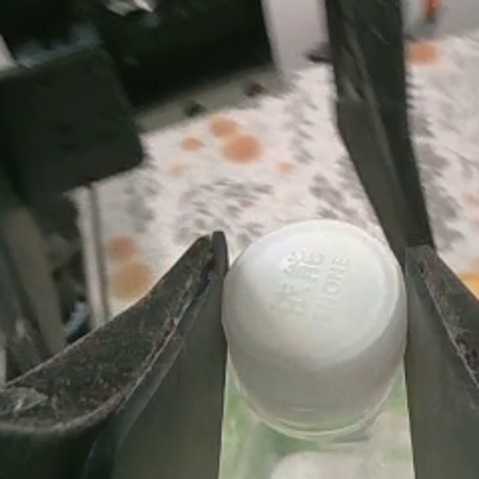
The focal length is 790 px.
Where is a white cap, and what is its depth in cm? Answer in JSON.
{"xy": [314, 292], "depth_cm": 13.0}
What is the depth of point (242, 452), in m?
0.148
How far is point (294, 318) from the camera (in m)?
0.127
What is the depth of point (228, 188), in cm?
75.8
